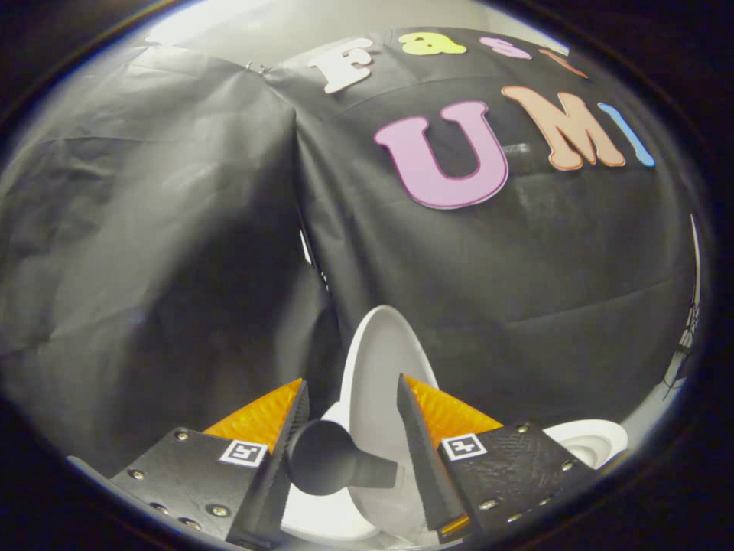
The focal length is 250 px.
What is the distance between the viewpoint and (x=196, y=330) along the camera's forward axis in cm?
30.8

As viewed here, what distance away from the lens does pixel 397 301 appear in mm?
687

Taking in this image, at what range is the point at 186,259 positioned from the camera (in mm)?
318

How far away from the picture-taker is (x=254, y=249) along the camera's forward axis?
1.474 ft

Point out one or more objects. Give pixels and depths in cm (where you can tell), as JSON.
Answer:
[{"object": "bowl", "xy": [591, 437]}, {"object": "black cloth wall", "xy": [146, 252], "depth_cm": 26.6}]

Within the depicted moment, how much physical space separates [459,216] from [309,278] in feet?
1.372

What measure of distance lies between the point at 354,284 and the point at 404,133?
509 millimetres

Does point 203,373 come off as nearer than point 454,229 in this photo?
Yes

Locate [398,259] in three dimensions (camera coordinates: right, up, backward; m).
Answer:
(0.087, 0.052, -0.682)

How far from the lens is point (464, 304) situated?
61.6cm

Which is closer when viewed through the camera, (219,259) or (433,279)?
(219,259)

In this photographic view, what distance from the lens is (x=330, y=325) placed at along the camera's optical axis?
1.872 feet

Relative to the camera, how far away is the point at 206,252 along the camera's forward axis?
35.1 centimetres

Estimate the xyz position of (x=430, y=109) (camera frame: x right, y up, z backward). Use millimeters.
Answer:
(190, 542, -548)

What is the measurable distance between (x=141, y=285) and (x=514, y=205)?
0.779 m

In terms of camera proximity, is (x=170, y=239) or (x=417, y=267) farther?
(x=417, y=267)

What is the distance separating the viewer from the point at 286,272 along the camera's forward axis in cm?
52.5

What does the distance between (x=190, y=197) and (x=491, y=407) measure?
37.43 inches
